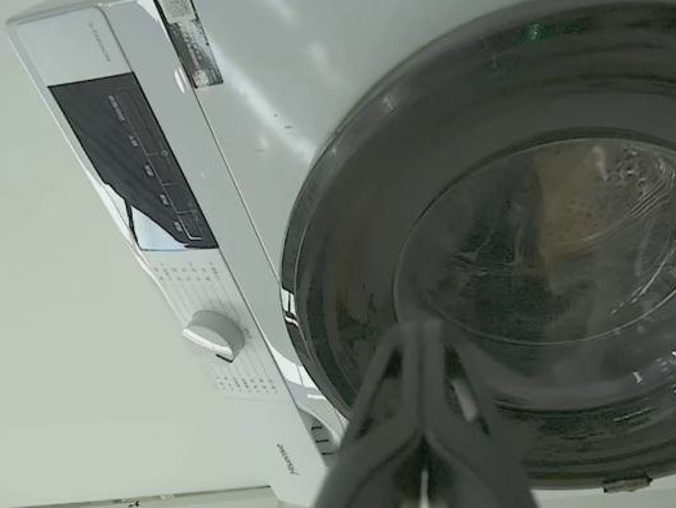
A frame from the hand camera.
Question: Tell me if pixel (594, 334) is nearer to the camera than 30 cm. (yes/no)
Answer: no

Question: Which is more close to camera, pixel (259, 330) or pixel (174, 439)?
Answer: pixel (259, 330)

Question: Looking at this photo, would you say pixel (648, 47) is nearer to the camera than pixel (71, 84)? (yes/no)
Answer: yes

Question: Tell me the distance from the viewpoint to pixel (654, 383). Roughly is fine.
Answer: around 59 cm

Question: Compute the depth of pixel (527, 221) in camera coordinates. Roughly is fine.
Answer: around 54 cm

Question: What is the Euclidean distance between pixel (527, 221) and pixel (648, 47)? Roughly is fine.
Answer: around 20 cm

